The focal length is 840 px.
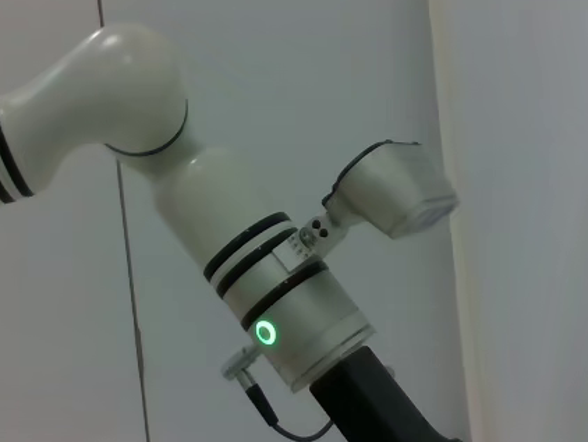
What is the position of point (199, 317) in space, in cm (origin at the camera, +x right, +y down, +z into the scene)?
(-9.6, 9.9, 85.8)

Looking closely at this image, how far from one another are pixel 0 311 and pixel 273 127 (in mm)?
330

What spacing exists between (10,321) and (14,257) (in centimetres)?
6.1

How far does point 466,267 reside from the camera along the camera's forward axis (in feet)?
3.08

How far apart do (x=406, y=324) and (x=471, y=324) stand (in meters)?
0.07

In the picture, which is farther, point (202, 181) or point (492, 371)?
point (492, 371)

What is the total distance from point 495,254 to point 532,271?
0.193ft

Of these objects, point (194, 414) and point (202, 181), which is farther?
point (194, 414)

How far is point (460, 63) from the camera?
0.91 m

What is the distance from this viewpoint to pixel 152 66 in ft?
1.43

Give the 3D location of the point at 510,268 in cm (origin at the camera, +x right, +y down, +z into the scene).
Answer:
(21.9, 4.8, 86.6)

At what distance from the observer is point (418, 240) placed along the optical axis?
3.108ft

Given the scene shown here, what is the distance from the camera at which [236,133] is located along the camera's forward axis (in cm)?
87.0

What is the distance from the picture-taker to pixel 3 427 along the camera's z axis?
0.79m

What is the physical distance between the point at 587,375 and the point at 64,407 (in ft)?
1.61

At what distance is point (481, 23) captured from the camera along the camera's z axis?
87.0 centimetres

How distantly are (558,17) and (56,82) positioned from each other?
0.50 meters

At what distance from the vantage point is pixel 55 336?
80.5 cm

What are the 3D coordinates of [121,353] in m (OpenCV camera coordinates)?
(-0.171, 0.132, 0.828)

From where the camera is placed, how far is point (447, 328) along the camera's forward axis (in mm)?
960

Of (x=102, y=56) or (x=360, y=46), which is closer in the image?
(x=102, y=56)
